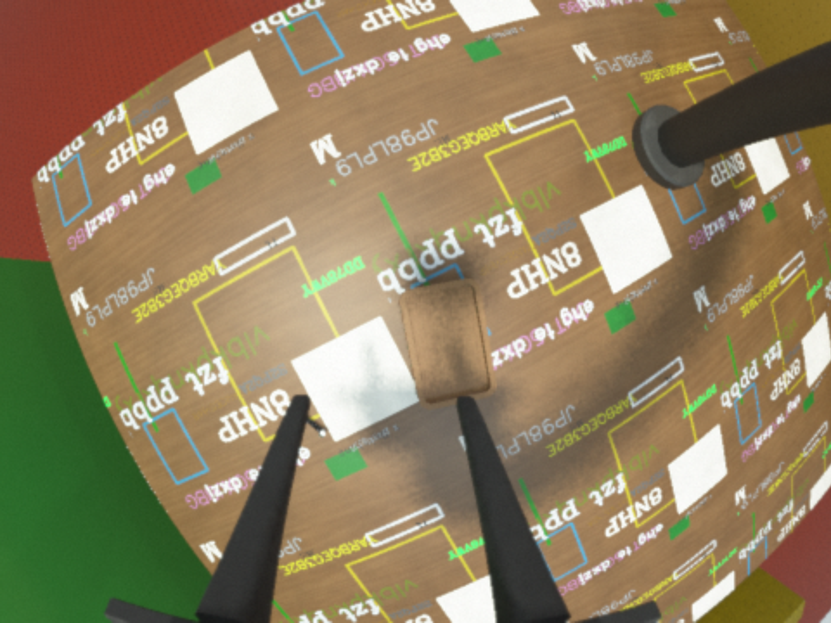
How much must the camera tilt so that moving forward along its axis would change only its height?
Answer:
5 deg
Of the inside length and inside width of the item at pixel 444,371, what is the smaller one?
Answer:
6 centimeters
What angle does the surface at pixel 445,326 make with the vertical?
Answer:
90 deg
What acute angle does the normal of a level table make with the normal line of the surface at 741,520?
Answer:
0 deg
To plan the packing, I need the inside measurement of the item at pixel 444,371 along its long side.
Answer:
9 centimeters
